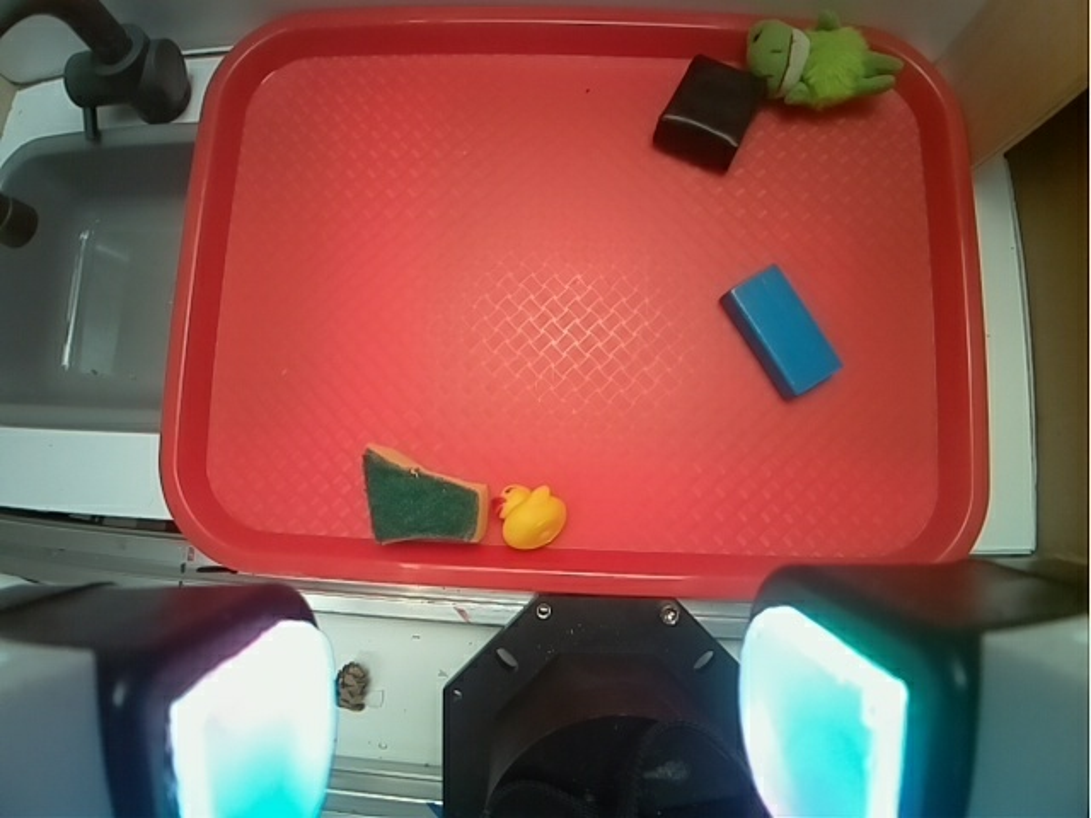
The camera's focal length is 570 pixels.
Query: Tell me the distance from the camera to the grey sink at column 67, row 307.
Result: 31.4 cm.
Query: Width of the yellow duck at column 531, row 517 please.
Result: 3.2 cm.
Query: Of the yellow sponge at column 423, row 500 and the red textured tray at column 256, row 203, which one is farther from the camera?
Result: The red textured tray.
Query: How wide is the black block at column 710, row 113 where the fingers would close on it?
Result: 4.1 cm.
